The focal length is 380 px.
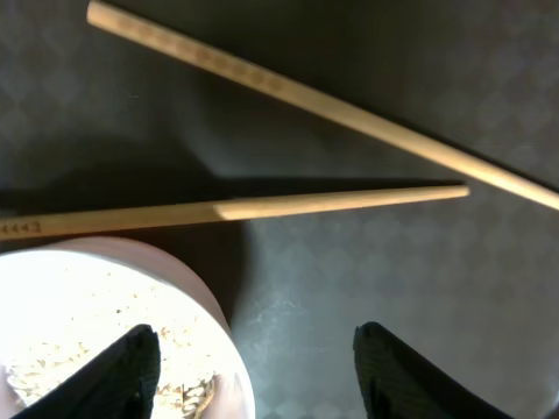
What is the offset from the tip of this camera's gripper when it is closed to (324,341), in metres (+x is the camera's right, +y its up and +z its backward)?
(0.028, -0.027, -0.081)

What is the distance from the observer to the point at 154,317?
0.149 meters

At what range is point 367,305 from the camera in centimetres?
17.3

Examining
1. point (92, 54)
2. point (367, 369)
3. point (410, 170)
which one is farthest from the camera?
point (410, 170)

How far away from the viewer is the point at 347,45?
0.475ft

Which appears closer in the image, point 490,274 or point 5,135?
point 5,135

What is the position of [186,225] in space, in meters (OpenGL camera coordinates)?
(-0.039, -0.007, -0.155)

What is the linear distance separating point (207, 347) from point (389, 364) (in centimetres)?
9.7

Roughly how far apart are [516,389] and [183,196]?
0.188m

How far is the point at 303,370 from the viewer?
0.587 feet

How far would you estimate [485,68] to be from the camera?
15.3cm

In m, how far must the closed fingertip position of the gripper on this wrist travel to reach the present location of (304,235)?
0.073

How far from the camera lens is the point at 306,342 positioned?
6.89 inches

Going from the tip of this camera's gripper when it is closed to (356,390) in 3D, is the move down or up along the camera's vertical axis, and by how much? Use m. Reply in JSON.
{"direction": "down", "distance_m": 0.054}

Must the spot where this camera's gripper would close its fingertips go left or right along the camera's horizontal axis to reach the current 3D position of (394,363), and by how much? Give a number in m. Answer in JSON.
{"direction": "right", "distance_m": 0.029}

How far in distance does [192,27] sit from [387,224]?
0.110 metres

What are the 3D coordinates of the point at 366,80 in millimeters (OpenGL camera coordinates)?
(33, 50, -149)

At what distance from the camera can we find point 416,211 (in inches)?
6.48

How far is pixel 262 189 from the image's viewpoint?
6.09 inches

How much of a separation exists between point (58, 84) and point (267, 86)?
0.078 metres

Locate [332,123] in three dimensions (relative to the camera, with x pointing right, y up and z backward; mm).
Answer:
(21, 34, -151)

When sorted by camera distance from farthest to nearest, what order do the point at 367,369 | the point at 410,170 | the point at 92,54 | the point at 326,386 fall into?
the point at 326,386
the point at 410,170
the point at 92,54
the point at 367,369

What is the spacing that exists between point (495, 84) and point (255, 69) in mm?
96

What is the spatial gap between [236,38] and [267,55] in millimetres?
13

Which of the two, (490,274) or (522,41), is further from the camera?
(490,274)

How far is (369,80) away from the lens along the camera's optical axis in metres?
0.149
